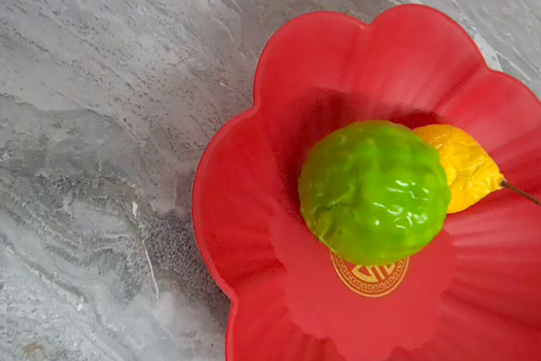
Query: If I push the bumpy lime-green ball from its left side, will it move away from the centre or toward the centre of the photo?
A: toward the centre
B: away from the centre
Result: B
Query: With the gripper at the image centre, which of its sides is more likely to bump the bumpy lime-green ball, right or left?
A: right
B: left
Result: A
